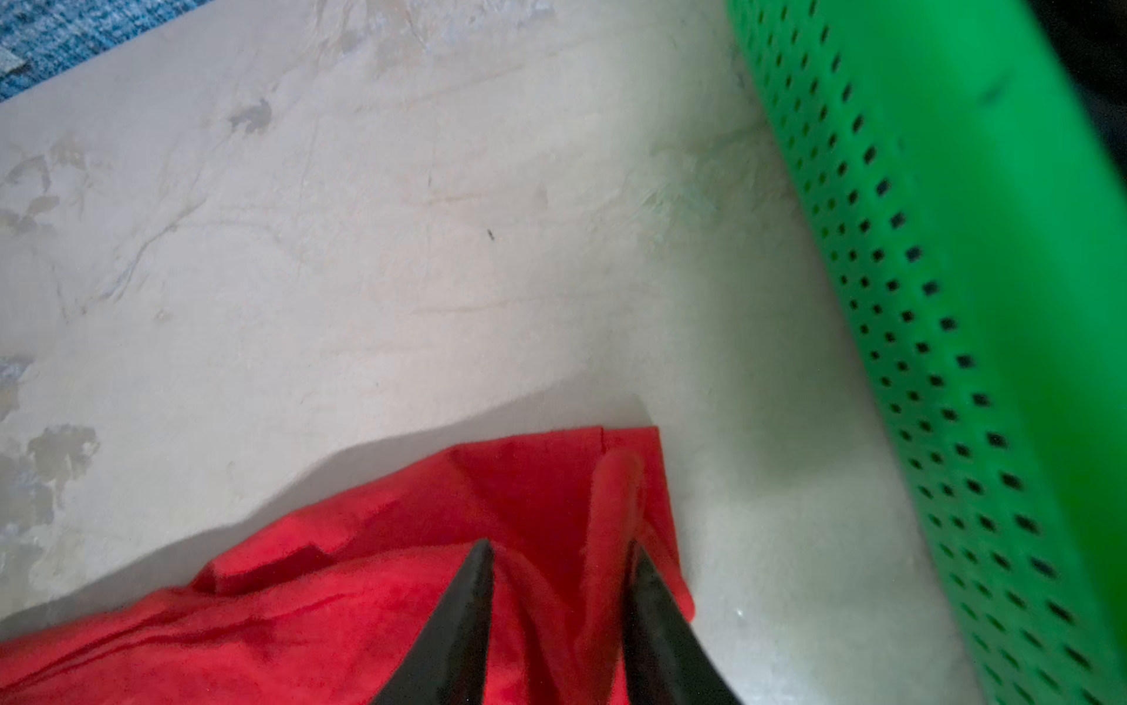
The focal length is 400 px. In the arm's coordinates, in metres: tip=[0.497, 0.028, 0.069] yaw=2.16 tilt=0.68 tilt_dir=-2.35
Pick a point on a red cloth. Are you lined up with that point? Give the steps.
Red cloth: pixel (295, 623)
Going straight down, the gripper lands at: (575, 529)
Error right in the picture ≈ -0.095 m
Error up in the picture ≈ -0.028 m
Picture right, in the arm's axes = (cos(yaw), sin(yaw)) = (cos(2.16), sin(2.16)) = (-0.556, 0.831)
Picture up, in the arm's axes = (-sin(yaw), cos(yaw)) = (-0.831, -0.556)
Move = error right × picture right + error up × picture up = -0.095 × (-0.556, 0.831) + (-0.028) × (-0.831, -0.556) = (0.076, -0.063) m
New position = tip + move = (0.497, 0.028) + (0.076, -0.063) = (0.573, -0.035) m
Length of the move = √(0.076² + (-0.063)²) = 0.099 m
Lined up (within 0.02 m)? 0.099 ≥ 0.02, so no
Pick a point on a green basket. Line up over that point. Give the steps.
Green basket: pixel (988, 415)
Going straight down, the gripper lands at: (575, 529)
Error right in the picture ≈ 0.086 m
Error up in the picture ≈ 0.033 m
Picture right, in the arm's axes = (cos(yaw), sin(yaw)) = (cos(2.16), sin(2.16)) = (-0.556, 0.831)
Picture up, in the arm's axes = (-sin(yaw), cos(yaw)) = (-0.831, -0.556)
Move = error right × picture right + error up × picture up = 0.086 × (-0.556, 0.831) + 0.033 × (-0.831, -0.556) = (-0.075, 0.053) m
New position = tip + move = (0.497, 0.028) + (-0.075, 0.053) = (0.422, 0.081) m
Length of the move = √((-0.075)² + 0.053²) = 0.092 m
Lined up before the move (within 0.02 m)? 0.092 ≥ 0.02, so no
